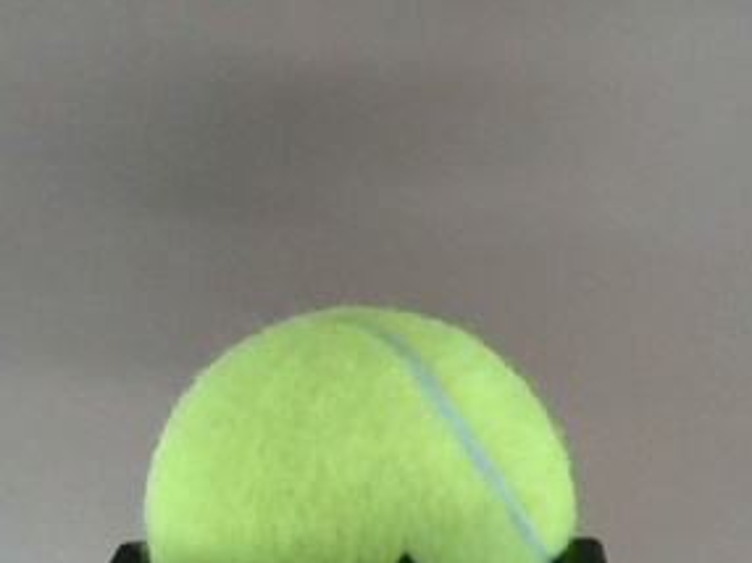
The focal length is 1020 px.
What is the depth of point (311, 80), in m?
0.39
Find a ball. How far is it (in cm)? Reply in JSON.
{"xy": [364, 535], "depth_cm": 12.1}
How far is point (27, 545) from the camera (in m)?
0.53
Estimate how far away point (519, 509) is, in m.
0.13
